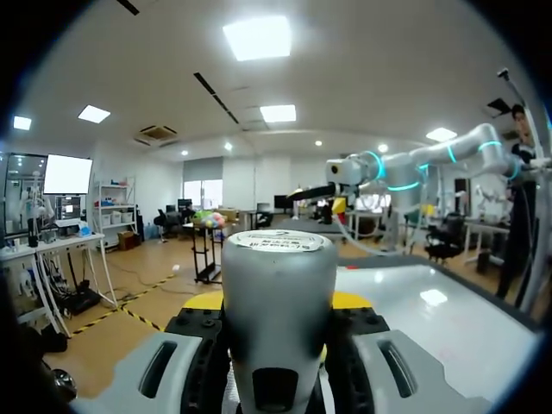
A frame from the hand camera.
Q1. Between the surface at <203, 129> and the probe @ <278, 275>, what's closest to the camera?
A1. The probe @ <278, 275> is the nearer one.

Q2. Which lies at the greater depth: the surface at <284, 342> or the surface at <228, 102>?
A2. The surface at <228, 102> is deeper.

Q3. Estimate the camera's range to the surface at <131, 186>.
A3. I'd estimate 3.5 m.

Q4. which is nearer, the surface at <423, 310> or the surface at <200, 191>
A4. Looks like the surface at <423, 310>.

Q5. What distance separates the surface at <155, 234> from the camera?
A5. Close to 4.3 m.

